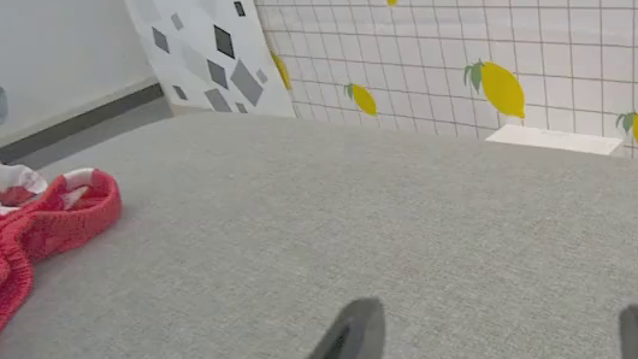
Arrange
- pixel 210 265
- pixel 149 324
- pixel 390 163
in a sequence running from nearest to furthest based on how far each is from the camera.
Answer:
pixel 149 324 < pixel 210 265 < pixel 390 163

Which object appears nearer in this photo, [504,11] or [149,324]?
[149,324]

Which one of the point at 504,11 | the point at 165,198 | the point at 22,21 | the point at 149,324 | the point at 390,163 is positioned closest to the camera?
the point at 149,324

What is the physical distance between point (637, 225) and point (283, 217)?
202 mm

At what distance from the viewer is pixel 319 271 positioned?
0.301m

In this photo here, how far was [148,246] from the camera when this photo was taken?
0.382 meters

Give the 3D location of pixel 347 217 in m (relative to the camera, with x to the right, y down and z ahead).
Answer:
(0.016, 0.022, 0.347)

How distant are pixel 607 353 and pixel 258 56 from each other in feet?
3.875

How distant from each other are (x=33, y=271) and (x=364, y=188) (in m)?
0.197

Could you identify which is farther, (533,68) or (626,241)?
(533,68)

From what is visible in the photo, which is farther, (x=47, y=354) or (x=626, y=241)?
(x=47, y=354)

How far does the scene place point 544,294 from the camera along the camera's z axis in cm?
23.3

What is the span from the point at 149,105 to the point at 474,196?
5.920ft

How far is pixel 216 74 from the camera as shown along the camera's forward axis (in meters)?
1.460

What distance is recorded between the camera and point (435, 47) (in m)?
0.968

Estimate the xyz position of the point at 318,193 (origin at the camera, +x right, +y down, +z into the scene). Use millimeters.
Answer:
(1, 9, 386)

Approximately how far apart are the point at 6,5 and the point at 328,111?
1.022 m

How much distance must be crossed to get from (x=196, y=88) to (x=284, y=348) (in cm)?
135.8

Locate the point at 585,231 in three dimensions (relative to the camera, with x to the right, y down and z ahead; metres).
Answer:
(0.127, 0.024, 0.267)

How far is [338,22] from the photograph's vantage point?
1.105 meters

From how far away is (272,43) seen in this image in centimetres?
126.6

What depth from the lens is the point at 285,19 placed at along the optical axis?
3.942 feet

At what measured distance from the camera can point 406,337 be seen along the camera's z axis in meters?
0.236
